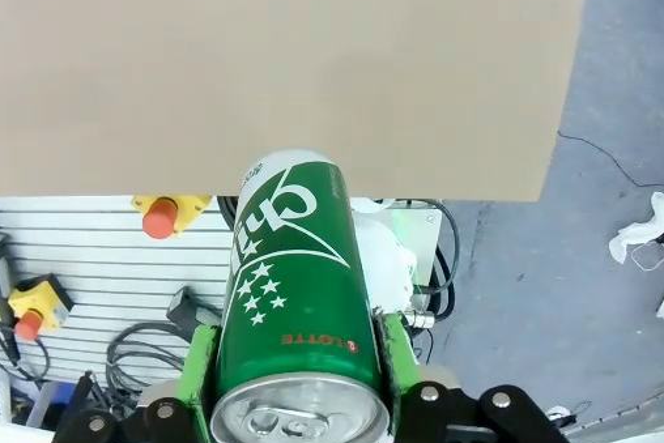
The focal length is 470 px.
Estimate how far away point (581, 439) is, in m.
2.484
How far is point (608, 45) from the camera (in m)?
1.259
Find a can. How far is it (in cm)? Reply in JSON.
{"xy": [299, 404], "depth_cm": 11.3}
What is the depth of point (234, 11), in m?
0.359
